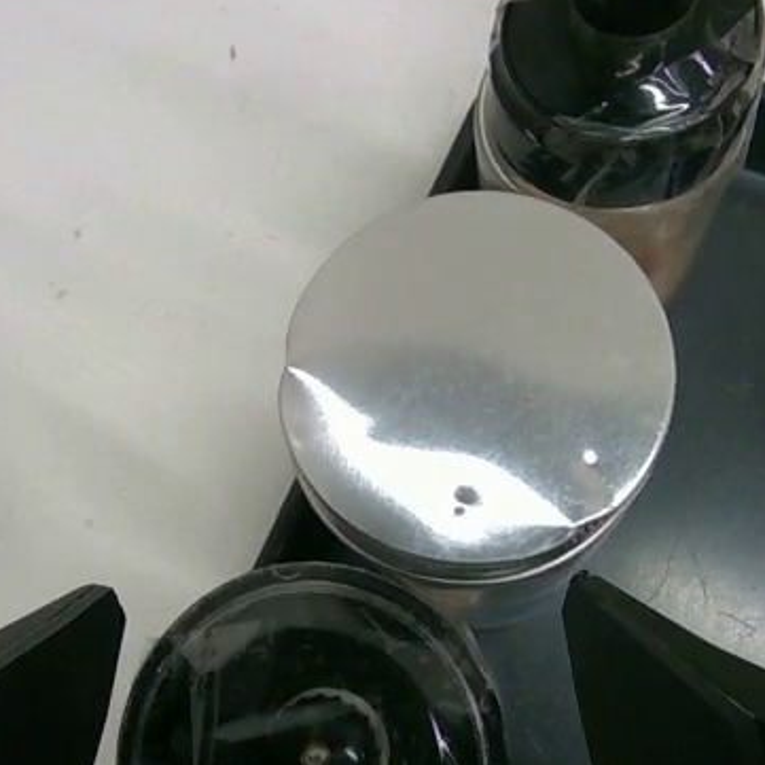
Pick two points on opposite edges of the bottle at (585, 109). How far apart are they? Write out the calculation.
True span ≈ 6.0 cm
Opposite edges: (485, 87), (747, 147)
Apparent span = √((747 − 485)² + (147 − 87)²) = 269 px
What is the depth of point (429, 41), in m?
0.304
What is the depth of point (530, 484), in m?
0.113
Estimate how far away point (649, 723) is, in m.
0.105
